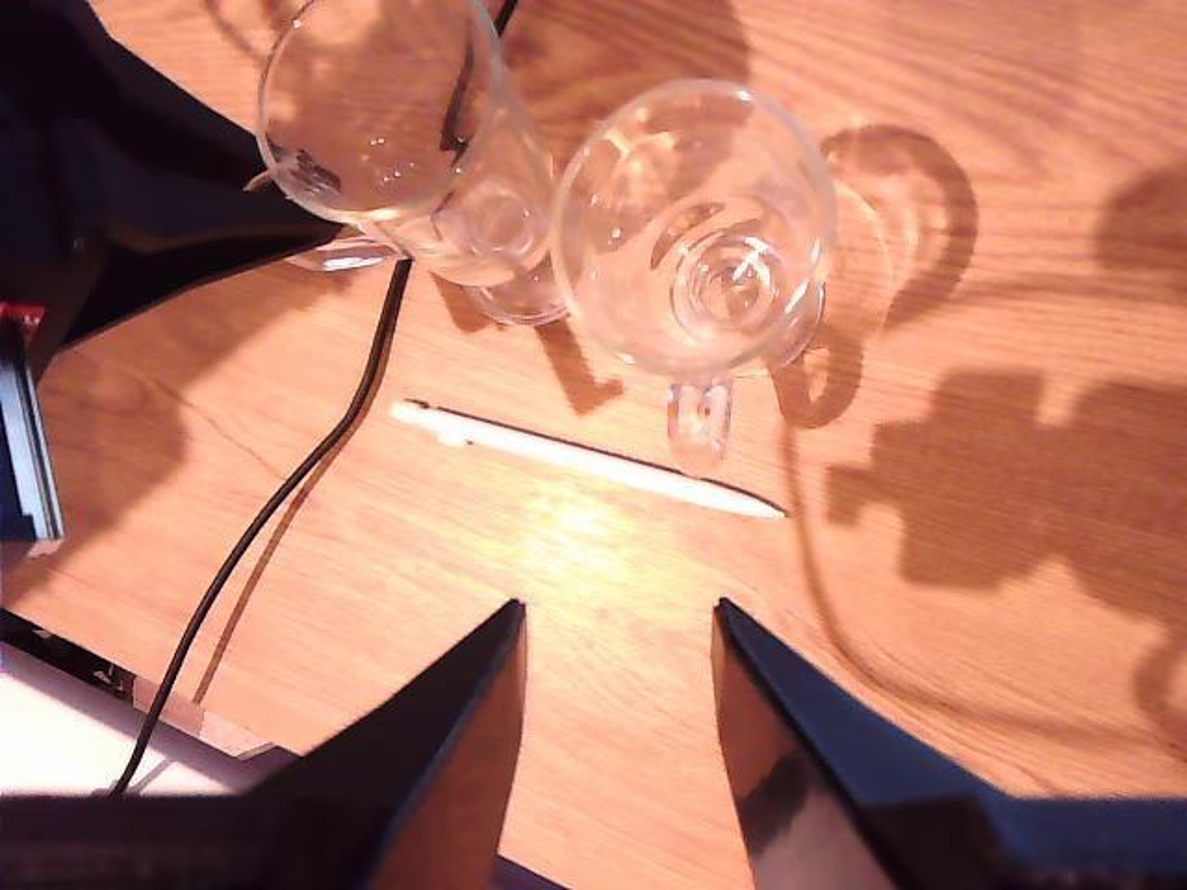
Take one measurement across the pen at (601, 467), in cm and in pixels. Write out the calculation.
True size ≈ 15.0 cm
Endpoints: (392, 412), (785, 516)
Size in pixels = √((785 − 392)² + (516 − 412)²) = 407 px
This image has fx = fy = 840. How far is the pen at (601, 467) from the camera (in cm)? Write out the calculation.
Distance = focal length × true size / size in pixels = 840 × 15.0 / 407 = 31.0 cm
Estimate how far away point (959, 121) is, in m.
0.27
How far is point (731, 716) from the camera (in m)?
0.12
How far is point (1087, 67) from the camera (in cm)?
26.3
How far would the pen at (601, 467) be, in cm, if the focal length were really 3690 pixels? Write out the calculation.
Distance = focal length × true size / size in pixels = 3690 × 15.0 / 407 = 136.0 cm
